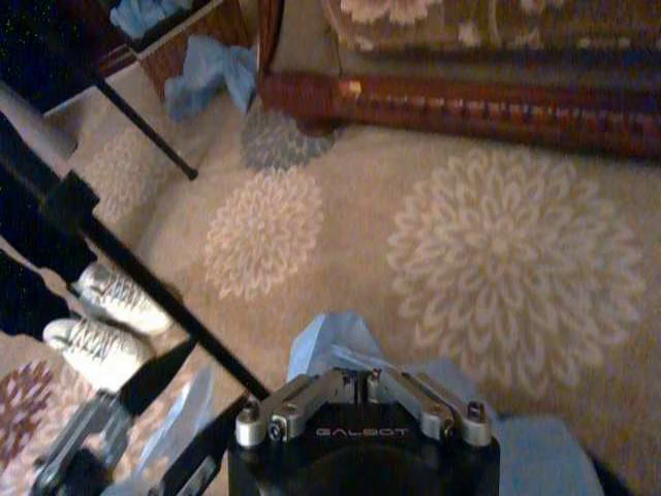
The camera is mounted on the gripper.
Assess if point (103, 324) is at a larger distance from the camera than point (461, 326).

yes

Which of point (190, 67) and point (521, 317) is at the front, depth-wise? Reply in plain English.

That's point (521, 317).

From where this photo was taken, how far away is point (54, 331)? Use inches. Roughly is fine. Reply in plain English.

Roughly 26 in from the viewpoint.

Range to point (431, 178)? Use inches. Roughly is fine. Reply in plain English.

31 in, roughly.

What depth would a depth sensor at the camera report for point (618, 371)? Use inches. Roughly is fine. Reply in plain English.

20 in from the camera.

Say how far point (54, 331) is from point (521, 317). Use inches. Roughly is fine. Reply in plain English.

About 35 in.

Distance of point (431, 178) relative to point (461, 326)? Use inches. Roughly is fine. Reply in plain English.

It comes to 12 in.

